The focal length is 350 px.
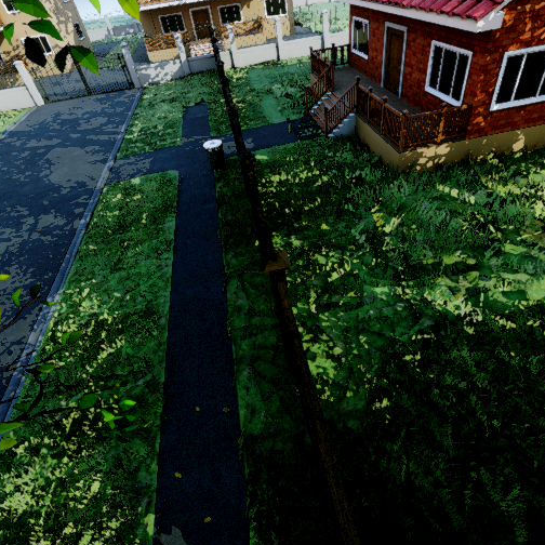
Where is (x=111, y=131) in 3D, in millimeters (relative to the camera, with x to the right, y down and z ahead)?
(-7896, -6976, 17157)

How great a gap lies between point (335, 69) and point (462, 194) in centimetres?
1115

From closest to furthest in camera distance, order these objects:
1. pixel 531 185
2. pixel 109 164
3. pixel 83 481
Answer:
pixel 83 481 < pixel 531 185 < pixel 109 164

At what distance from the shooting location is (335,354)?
6.07 meters

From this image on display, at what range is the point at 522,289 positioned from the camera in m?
6.48

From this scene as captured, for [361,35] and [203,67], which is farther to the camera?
[203,67]

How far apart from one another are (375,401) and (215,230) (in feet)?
19.9

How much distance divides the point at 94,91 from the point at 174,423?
25.9 meters

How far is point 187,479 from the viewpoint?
5046mm

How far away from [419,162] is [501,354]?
245 inches

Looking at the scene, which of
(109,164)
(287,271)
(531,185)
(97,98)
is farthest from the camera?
(97,98)

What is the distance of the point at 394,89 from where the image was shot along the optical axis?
13028 millimetres

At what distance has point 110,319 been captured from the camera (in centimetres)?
762

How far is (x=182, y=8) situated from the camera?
93.9ft

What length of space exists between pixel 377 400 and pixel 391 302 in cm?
206

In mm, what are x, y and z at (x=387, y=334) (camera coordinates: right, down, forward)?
(2075, 1110, 6185)

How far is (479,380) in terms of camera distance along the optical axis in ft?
17.5

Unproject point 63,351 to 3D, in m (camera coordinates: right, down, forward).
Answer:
(-4.15, 1.57, 7.07)

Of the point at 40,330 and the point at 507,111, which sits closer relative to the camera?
the point at 40,330

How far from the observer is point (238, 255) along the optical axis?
8.54 metres

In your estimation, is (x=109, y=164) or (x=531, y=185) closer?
(x=531, y=185)

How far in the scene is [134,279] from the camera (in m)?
8.50

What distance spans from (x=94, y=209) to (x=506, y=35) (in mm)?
12518
